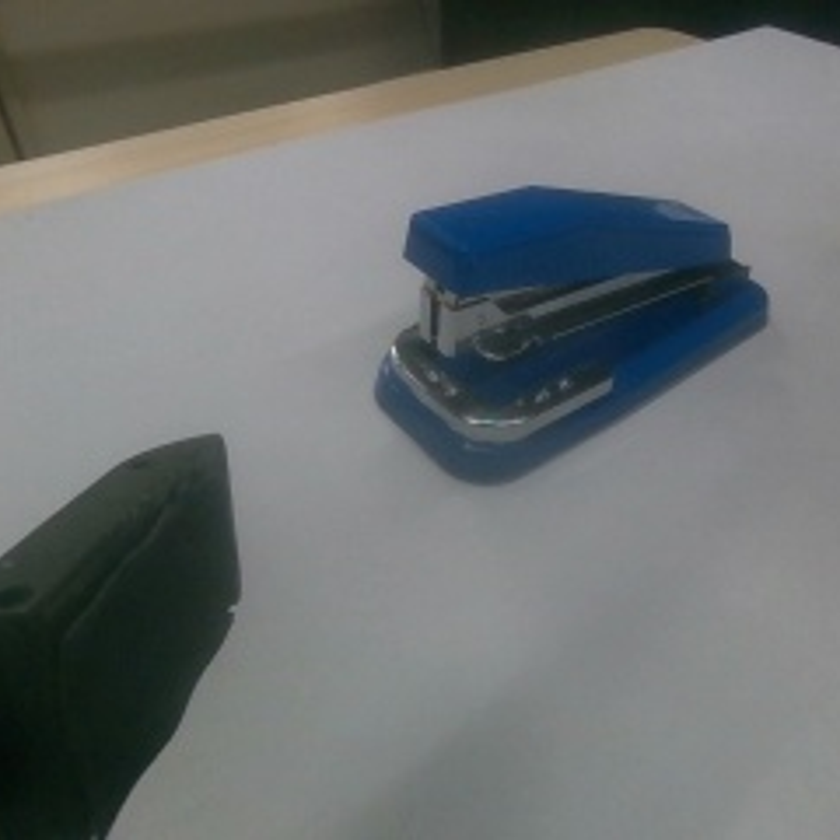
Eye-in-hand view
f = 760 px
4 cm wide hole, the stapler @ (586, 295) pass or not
No.
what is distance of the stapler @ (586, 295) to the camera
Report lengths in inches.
8.7
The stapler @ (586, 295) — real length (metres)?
0.113
